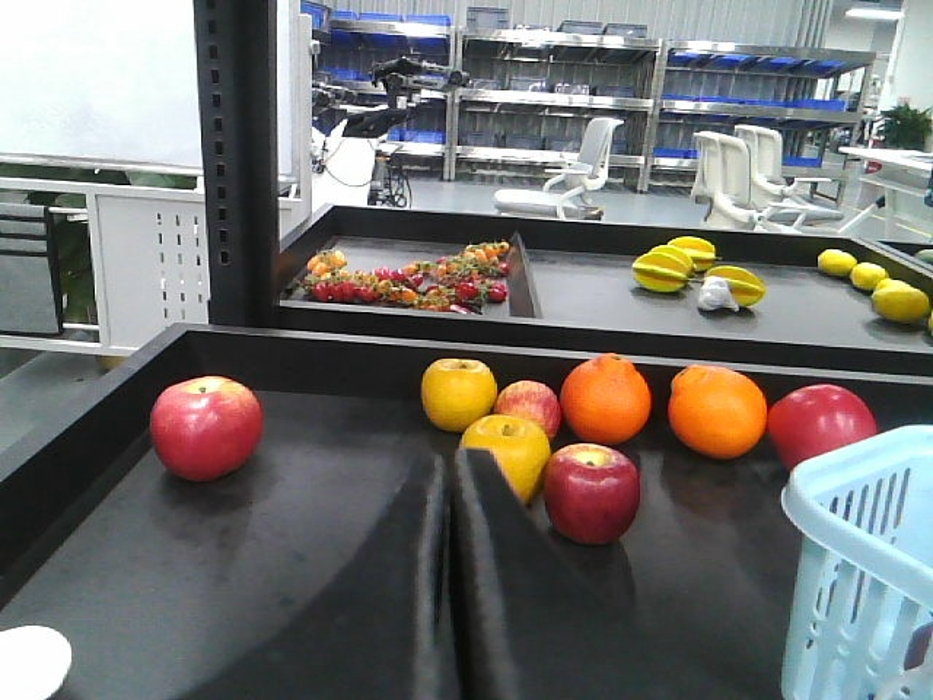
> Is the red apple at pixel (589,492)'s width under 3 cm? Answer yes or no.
No.
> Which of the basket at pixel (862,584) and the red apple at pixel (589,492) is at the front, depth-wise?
The basket.
